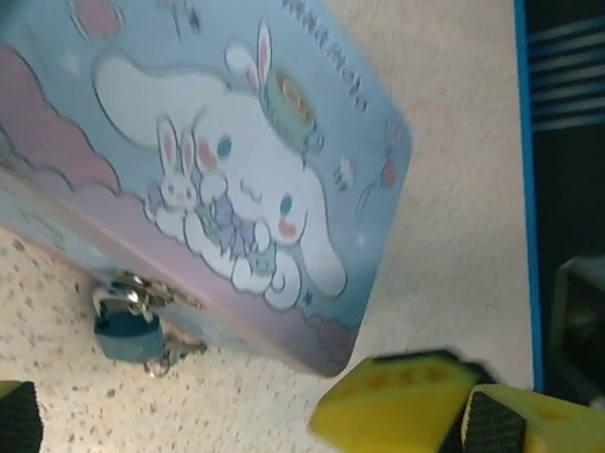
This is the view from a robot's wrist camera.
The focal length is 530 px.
To be level with the pale blue cartoon tin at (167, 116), the gripper must still advance 0.08 m.
Measured from the fingertips, the tiny blue padlock is 0.11 m away.
In this image, the pale blue cartoon tin sits on the gripper's left.
